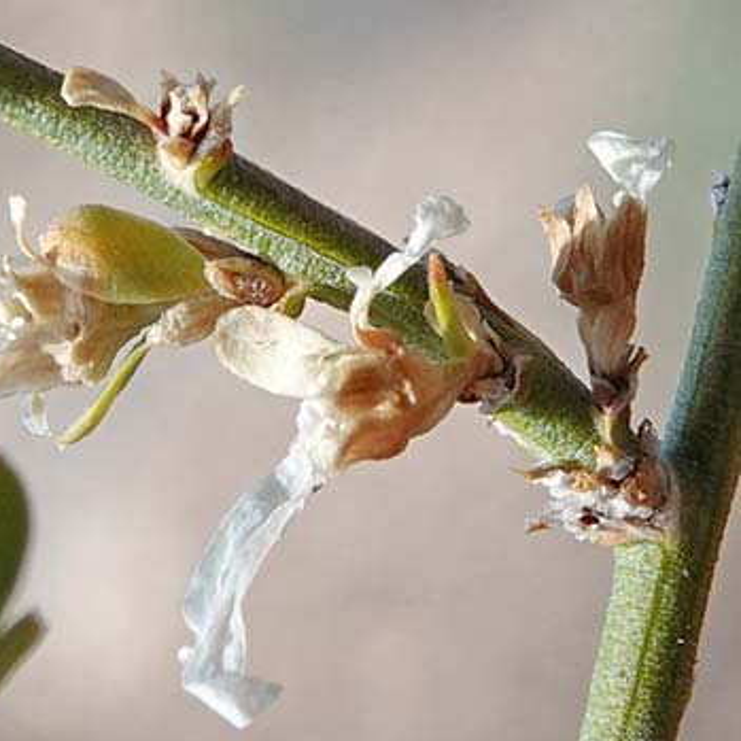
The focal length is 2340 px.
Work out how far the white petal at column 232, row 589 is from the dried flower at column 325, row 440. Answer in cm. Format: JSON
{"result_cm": 0.4}
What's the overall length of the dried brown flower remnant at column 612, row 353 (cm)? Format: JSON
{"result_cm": 1.1}
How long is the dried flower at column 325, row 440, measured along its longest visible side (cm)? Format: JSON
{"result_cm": 1.4}
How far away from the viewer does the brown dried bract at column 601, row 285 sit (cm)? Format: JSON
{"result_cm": 6.4}
